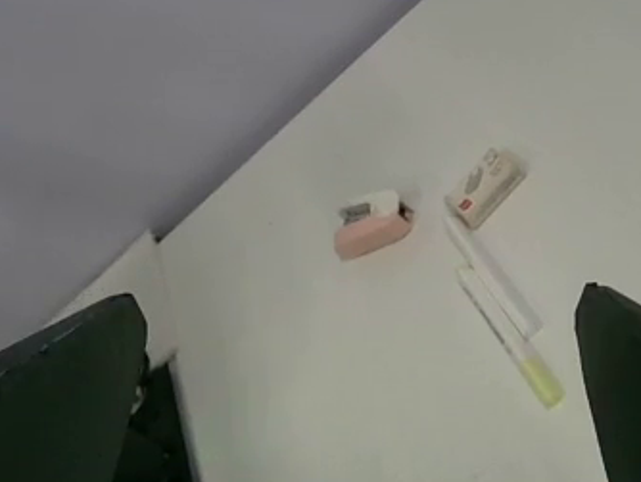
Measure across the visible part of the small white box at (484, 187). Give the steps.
Physical size: about 6.0 cm
Endpoints: (458, 217), (515, 154)
Apparent size = sqrt((515 - 458)^2 + (217 - 154)^2) = 85 px
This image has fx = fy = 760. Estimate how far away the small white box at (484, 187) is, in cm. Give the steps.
Depth = focal length * physical size / apparent size = 760 * 6.0 / 85 = 53.6 cm
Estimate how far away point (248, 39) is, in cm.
72.4
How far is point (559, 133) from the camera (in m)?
0.544
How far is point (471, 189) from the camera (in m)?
0.551
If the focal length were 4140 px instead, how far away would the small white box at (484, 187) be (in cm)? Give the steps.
Depth = focal length * physical size / apparent size = 4140 * 6.0 / 85 = 292.2 cm
